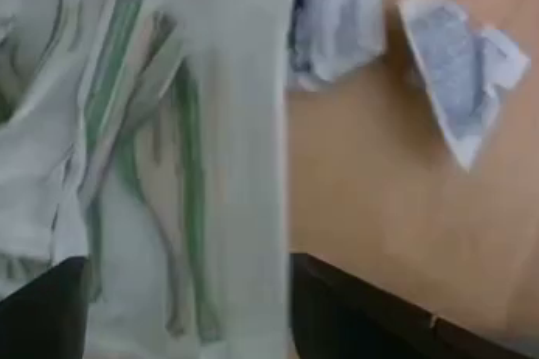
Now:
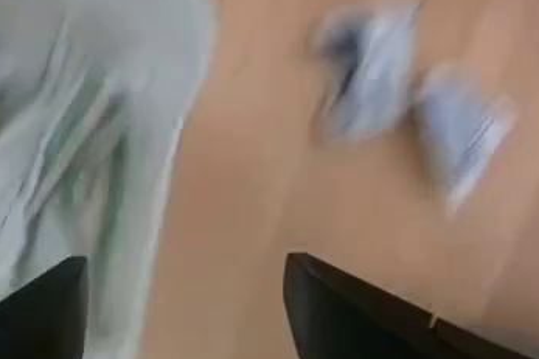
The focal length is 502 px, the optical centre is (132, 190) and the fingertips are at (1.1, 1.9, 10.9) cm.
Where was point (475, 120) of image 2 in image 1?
[481, 55]
